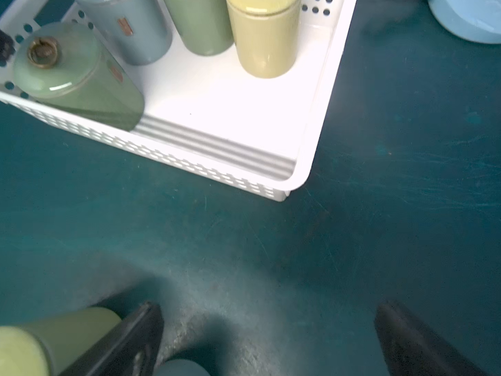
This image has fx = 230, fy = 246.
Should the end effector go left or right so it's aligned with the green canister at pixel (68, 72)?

Left

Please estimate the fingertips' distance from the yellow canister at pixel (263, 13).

Around 24.4 centimeters

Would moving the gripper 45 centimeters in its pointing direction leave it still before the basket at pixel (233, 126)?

No

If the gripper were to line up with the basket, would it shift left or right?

Left

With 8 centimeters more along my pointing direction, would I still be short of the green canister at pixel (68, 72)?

Yes

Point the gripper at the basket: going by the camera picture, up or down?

Up

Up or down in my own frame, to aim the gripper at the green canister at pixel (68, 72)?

Up

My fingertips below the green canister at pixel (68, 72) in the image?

Yes

